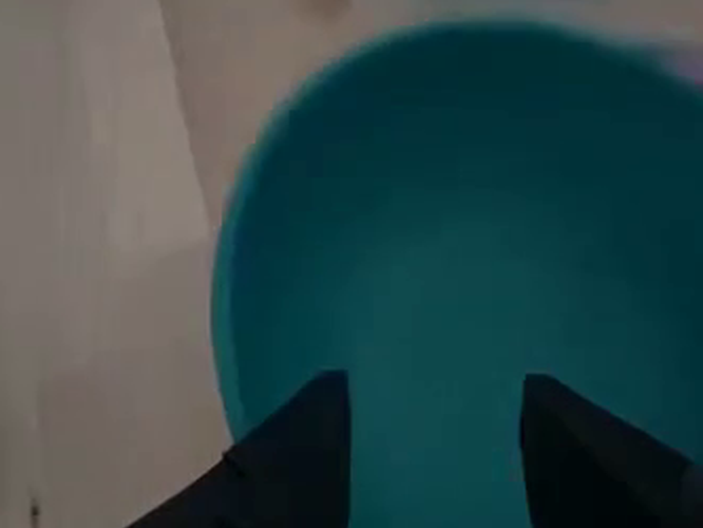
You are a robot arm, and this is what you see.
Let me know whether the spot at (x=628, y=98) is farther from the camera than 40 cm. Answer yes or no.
no
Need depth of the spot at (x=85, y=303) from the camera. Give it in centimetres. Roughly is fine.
Its depth is about 29 cm.
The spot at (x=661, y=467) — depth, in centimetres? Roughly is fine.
I'd say 7 cm.
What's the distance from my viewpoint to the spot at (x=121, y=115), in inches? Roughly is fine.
About 12 in.
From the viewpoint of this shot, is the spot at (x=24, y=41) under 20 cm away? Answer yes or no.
no
